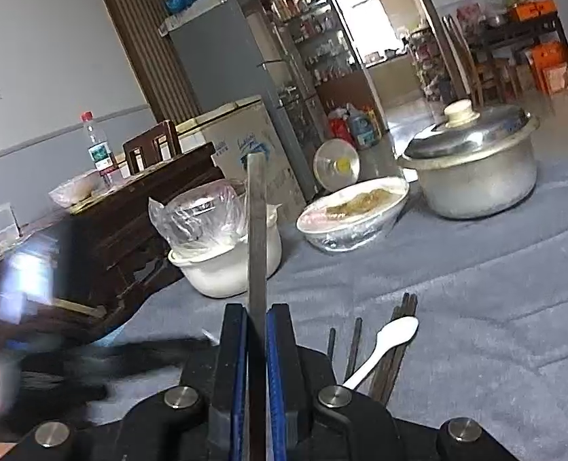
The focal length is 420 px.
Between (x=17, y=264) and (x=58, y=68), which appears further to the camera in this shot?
(x=58, y=68)

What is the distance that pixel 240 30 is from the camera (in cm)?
283.7

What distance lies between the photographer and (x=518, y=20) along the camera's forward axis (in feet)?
10.154

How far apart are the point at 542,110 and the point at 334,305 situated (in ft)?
10.941

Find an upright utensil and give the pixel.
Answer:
[257,229]

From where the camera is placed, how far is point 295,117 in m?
3.221

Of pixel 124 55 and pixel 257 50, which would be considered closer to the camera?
pixel 124 55

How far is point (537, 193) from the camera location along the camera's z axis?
508mm

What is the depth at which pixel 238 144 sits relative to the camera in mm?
2214

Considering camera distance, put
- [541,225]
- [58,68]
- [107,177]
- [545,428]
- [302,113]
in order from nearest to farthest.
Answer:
[545,428], [541,225], [107,177], [58,68], [302,113]

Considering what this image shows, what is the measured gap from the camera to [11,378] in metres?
0.138

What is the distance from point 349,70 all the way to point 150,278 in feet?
14.175

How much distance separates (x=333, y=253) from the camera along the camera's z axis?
61.8 cm

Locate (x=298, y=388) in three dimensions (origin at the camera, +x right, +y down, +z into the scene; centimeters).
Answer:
(0.4, 3.6, 9.0)

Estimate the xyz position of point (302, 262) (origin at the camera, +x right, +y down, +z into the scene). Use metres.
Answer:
(0.029, 0.049, 0.640)

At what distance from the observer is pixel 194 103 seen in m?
3.163

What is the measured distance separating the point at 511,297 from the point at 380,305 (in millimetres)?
144

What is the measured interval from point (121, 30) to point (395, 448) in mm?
3027
